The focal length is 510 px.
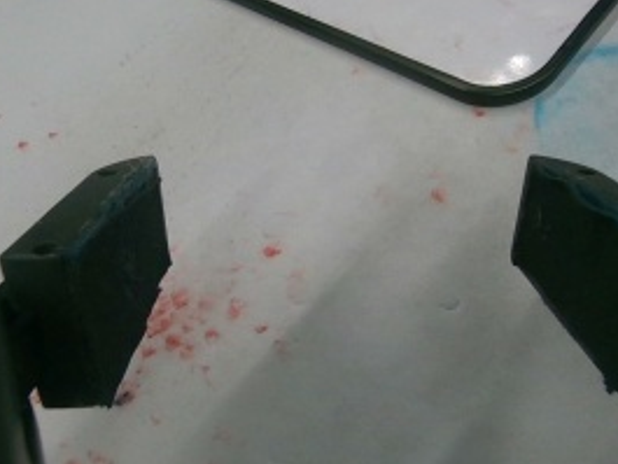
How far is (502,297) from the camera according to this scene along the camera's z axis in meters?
0.115

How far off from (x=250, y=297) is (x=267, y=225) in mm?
21

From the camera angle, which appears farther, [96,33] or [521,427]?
[96,33]

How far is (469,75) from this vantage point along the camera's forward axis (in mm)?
143

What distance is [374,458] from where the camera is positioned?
0.107 metres

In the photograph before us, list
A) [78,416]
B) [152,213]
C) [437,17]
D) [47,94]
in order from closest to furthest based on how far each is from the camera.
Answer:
1. [152,213]
2. [78,416]
3. [437,17]
4. [47,94]

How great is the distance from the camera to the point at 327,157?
14.6cm

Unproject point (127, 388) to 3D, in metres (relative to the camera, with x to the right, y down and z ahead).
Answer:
(-0.046, 0.039, 0.128)

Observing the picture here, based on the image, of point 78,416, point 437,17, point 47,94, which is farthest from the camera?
point 47,94

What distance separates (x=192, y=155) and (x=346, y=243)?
0.199ft

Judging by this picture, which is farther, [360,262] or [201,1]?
[201,1]

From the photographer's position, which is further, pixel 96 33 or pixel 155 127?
pixel 96 33

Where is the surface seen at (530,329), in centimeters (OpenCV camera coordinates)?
(4.9, 2.1, 11.0)

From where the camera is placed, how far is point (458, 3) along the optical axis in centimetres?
15.7

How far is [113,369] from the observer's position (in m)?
0.083

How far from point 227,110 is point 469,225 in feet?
0.282

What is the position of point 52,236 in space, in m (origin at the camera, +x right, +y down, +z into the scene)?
(-0.038, 0.001, 0.076)

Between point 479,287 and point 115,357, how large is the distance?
79 mm

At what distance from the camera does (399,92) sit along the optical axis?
0.492 feet

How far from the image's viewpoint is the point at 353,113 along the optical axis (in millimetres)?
151

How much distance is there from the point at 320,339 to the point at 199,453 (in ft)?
0.123

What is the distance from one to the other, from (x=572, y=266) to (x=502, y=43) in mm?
86

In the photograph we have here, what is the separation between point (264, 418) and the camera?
116 millimetres
